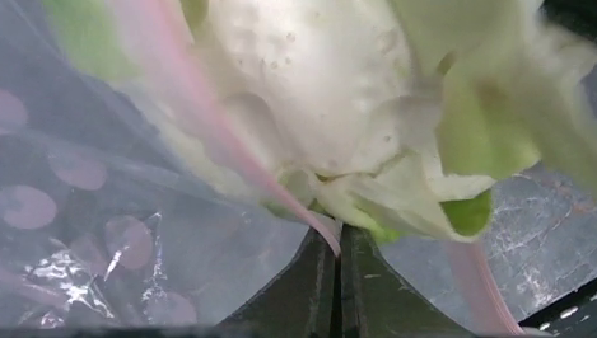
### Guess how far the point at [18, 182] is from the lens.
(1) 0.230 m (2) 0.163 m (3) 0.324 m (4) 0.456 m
(3) 0.324 m

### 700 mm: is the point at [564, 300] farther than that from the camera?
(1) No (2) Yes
(1) No

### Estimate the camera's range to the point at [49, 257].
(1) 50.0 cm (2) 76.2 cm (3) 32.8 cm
(3) 32.8 cm

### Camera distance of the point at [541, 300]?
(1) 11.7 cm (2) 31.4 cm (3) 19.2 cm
(2) 31.4 cm

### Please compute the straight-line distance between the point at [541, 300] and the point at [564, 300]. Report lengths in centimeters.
1.4 cm

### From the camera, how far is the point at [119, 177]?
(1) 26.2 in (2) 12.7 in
(2) 12.7 in

